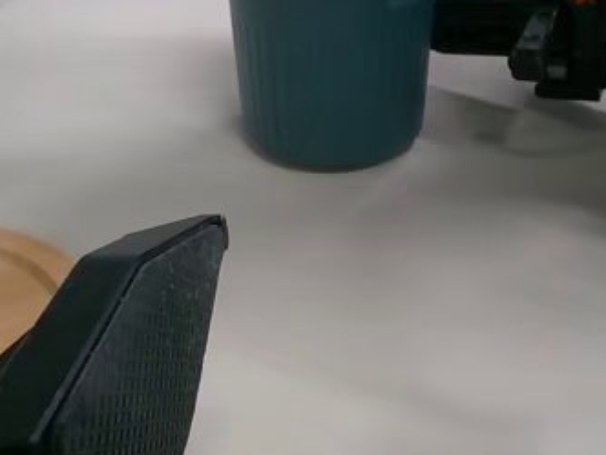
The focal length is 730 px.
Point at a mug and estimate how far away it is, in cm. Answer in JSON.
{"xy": [333, 4], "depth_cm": 24.0}
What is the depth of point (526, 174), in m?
0.28
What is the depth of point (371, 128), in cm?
27.3
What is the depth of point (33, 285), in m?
0.21
